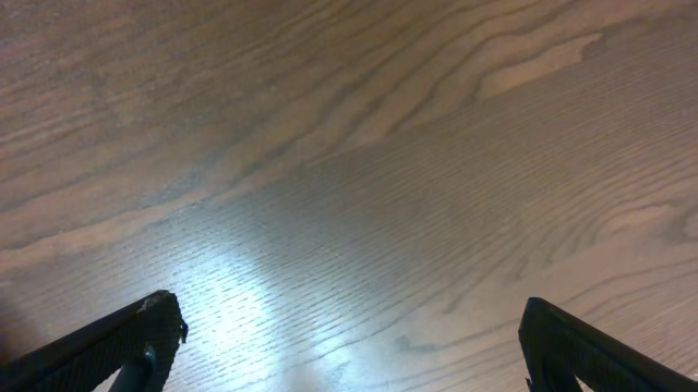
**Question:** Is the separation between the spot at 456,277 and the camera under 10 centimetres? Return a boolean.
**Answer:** False

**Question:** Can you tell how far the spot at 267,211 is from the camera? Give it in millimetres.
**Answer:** The spot at 267,211 lies at roughly 266 millimetres from the camera.

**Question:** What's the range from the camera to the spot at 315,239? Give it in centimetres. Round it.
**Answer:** The spot at 315,239 lies at roughly 28 centimetres from the camera.

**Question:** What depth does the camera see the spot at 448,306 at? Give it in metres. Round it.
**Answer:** From where the picture was taken, the spot at 448,306 is about 0.33 metres away.

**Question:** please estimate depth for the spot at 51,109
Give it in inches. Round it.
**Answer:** The estimated depth of the spot at 51,109 from the camera is 9 inches.

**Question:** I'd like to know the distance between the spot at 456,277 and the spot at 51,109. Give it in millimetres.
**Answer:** The straight-line distance between the spot at 456,277 and the spot at 51,109 is 328 millimetres.

